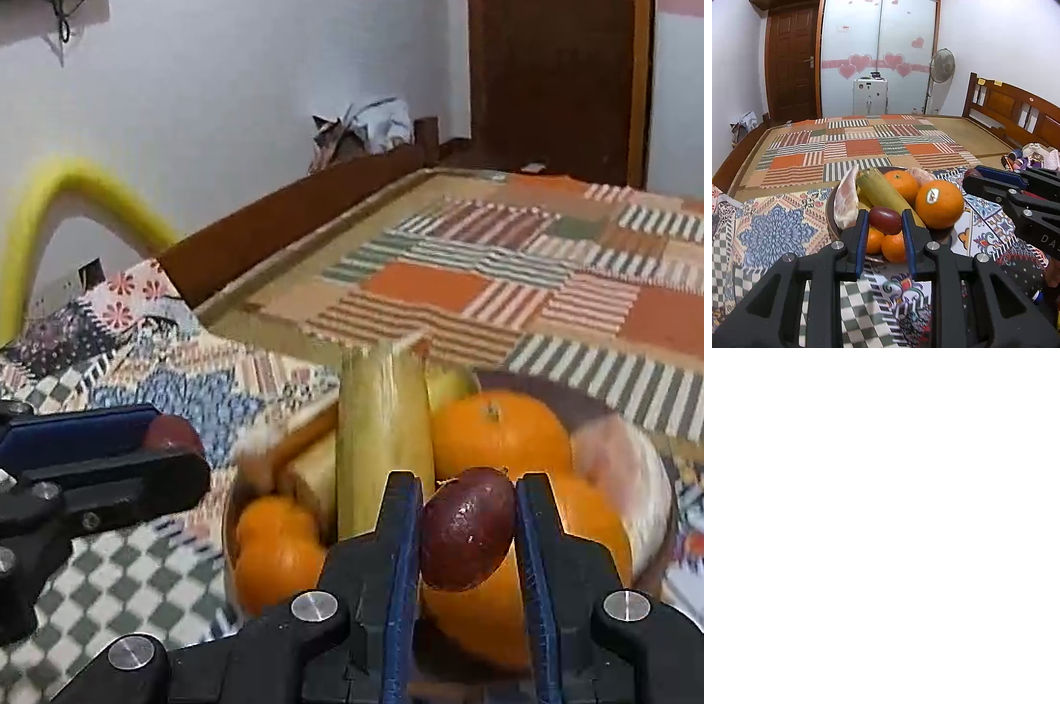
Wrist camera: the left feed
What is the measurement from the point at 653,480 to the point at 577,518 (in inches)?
2.71

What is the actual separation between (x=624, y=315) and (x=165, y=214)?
122.9 centimetres

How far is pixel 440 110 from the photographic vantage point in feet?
8.77

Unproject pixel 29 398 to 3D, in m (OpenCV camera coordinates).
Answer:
(-0.256, 0.035, 0.420)

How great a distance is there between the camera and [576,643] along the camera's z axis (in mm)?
66

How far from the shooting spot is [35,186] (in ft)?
3.92

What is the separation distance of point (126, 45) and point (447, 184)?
0.88 metres

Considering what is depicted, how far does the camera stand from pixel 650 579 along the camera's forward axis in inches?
7.36

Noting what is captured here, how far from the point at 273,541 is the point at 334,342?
0.58 metres

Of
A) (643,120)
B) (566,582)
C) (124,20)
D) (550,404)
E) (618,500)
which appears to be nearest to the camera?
(566,582)

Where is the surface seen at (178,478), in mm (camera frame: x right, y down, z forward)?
(-48, 34, 155)

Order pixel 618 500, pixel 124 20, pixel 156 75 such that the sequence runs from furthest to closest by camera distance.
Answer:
1. pixel 156 75
2. pixel 124 20
3. pixel 618 500

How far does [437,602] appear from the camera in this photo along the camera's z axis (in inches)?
6.81

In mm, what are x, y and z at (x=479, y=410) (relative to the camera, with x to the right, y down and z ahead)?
(52, 24, 242)

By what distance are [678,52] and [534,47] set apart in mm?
928

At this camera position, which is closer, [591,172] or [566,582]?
[566,582]

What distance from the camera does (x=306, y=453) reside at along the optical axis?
250 millimetres

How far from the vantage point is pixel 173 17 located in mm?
1370

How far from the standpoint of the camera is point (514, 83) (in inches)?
99.72

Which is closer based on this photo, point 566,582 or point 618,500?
point 566,582

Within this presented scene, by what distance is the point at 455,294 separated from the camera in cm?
84.5

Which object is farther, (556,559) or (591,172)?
(591,172)

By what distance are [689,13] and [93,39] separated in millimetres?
1769
